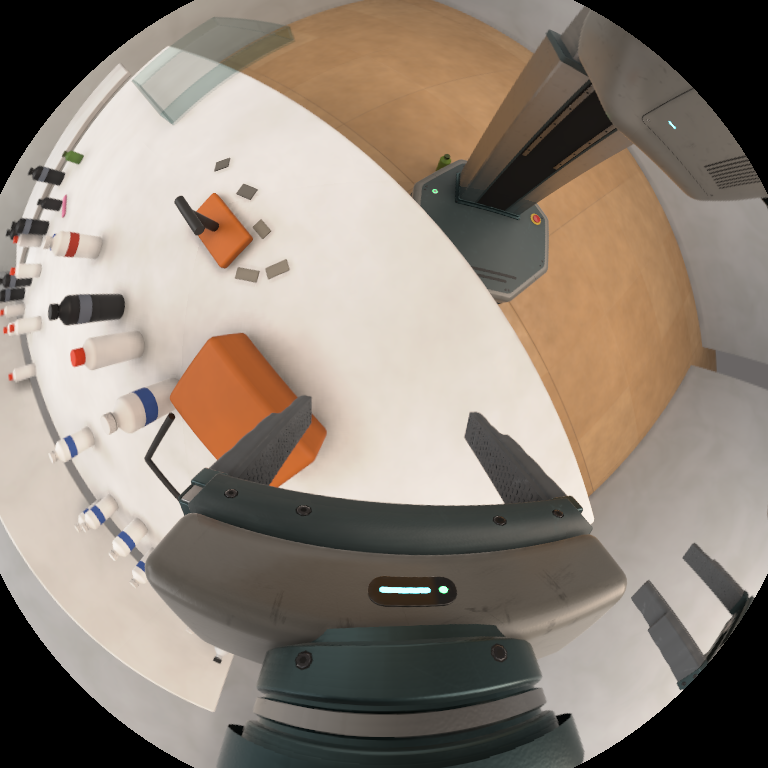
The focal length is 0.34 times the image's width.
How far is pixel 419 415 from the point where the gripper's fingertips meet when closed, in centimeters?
17.2

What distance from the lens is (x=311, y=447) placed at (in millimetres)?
299

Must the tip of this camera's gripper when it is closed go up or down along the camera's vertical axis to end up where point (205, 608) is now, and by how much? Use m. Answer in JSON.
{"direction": "down", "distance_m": 0.018}

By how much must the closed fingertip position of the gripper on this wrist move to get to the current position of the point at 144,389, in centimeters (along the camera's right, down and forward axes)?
(-37.0, -1.9, 6.7)

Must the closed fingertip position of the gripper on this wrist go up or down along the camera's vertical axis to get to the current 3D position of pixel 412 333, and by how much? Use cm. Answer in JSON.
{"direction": "up", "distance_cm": 9.6}

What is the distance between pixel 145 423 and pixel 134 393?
48 mm

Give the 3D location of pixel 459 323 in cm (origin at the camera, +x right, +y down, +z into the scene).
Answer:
(10.4, -8.4, 34.0)

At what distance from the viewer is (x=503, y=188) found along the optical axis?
0.560 meters

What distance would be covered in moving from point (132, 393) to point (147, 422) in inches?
1.94

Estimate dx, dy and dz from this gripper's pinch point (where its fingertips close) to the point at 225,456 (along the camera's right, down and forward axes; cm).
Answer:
(-7.7, 0.5, -10.7)

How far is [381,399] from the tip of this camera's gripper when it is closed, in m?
0.159

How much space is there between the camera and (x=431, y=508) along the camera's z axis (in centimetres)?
7.2

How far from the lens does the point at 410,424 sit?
0.375m

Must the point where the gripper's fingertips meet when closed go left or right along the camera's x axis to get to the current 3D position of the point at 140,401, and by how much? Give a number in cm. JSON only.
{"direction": "left", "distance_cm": 35.5}

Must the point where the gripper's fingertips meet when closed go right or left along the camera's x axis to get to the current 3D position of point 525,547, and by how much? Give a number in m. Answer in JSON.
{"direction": "right", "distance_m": 0.035}

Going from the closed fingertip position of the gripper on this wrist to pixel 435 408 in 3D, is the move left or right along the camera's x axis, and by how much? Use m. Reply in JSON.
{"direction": "right", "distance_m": 0.070}

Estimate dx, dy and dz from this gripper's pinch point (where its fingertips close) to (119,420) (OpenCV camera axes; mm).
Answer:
(-367, 22, 11)

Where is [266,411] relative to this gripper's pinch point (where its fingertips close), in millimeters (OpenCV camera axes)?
(-140, 4, 69)

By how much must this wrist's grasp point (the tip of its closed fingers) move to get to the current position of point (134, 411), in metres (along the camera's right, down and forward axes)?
(-0.351, 0.010, 0.031)

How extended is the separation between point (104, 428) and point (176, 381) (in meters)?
0.162
